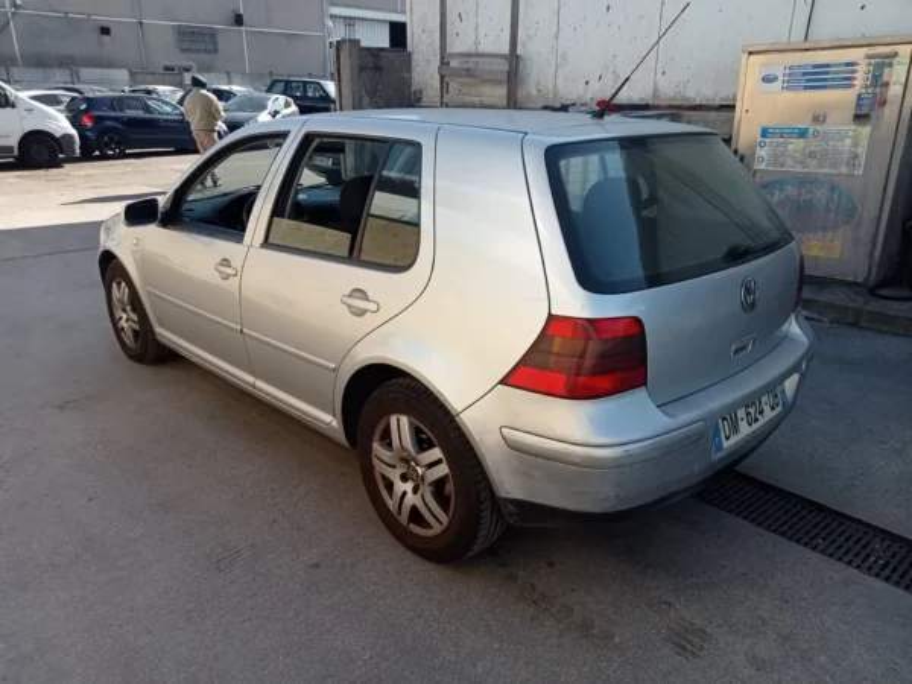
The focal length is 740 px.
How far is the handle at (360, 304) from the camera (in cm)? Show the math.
Edge pixels: (350, 290), (376, 313)
Actual size ≈ 11.3 cm
Apparent size = √((376 - 350)² + (313 - 290)²) = 35 px
Depth = focal length × actual size / apparent size = 740 × 11.3 / 35 = 238.9 cm
